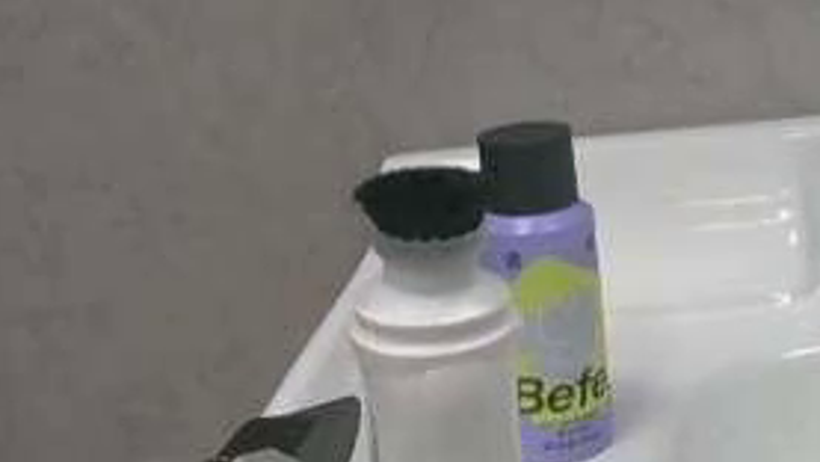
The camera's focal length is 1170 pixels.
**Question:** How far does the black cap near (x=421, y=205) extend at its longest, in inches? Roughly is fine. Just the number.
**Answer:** 1

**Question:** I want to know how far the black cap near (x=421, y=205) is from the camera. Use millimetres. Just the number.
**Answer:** 265

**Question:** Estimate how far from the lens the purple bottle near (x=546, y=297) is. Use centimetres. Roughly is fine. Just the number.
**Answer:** 41

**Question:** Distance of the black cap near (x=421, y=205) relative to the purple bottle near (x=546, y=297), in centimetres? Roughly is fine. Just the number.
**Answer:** 15

